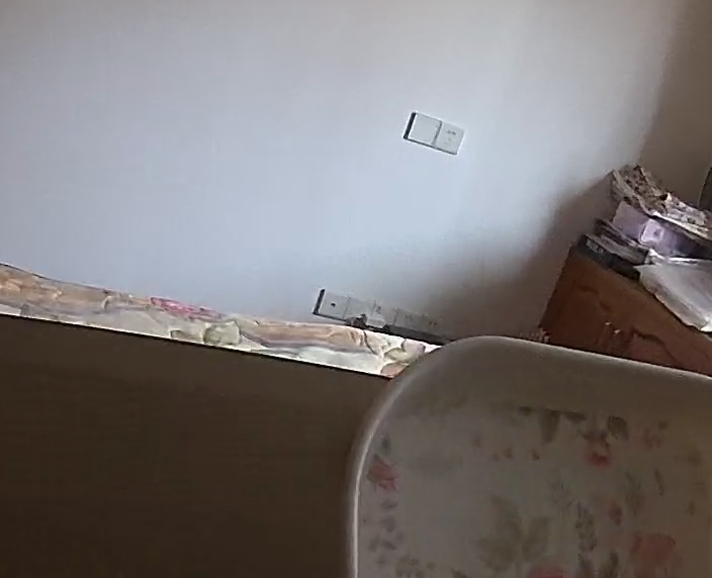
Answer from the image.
Operator: Is distance camera to the surface at (369, 286) smaller than 3 meters? Return JSON.
Robot: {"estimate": true}
Operator: Is distance camera to the square white plate at (556, 488) smaller than 0.39 meters? Return JSON.
Robot: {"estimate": true}
Operator: Is distance camera to the dark brown table at (16, 473) smaller than 0.7 meters? Return JSON.
Robot: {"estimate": true}
Operator: Is distance camera to the surface at (539, 498) smaller than 0.1 meters? Return JSON.
Robot: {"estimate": false}
